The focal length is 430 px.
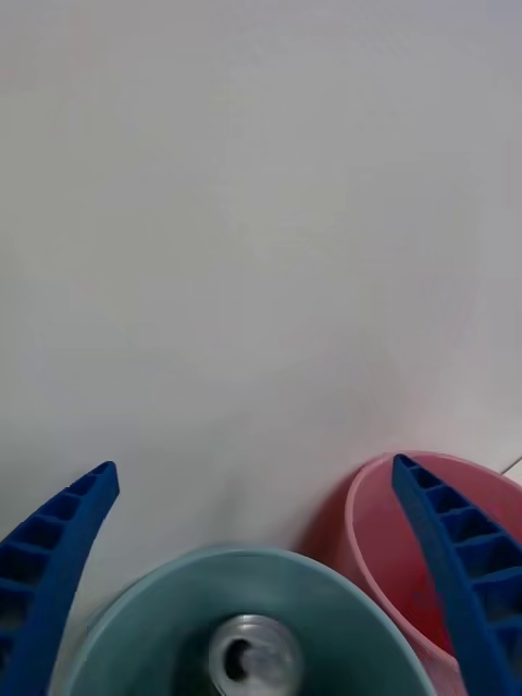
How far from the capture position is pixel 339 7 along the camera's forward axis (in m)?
0.14

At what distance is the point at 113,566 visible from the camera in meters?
0.20

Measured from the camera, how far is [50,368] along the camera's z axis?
0.447ft

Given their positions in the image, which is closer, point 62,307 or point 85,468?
point 62,307

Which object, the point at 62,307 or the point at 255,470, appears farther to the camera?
the point at 255,470

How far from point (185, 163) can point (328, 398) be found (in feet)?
0.50

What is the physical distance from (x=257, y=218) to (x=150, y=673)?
0.806ft

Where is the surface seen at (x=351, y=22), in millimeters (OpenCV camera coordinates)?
(31, -111, 143)

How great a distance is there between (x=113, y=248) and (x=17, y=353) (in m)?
0.04

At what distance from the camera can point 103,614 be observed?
211mm

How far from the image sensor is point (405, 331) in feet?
0.85

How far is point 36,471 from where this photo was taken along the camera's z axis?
15.1cm

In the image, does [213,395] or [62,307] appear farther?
[213,395]

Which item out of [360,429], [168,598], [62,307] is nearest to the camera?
[62,307]

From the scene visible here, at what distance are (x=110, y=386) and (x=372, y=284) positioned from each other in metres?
0.14

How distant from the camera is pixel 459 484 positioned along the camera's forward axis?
13.26 inches

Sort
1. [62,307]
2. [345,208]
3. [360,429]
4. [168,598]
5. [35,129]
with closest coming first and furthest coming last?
[35,129] < [62,307] < [345,208] < [168,598] < [360,429]

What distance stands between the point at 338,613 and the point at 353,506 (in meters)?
0.08

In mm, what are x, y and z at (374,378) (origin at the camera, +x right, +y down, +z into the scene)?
(71, 18, 264)

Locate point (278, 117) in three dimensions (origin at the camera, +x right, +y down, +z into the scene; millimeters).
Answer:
(7, -78, 143)

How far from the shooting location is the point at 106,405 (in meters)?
0.15

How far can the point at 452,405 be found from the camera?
36.3 centimetres
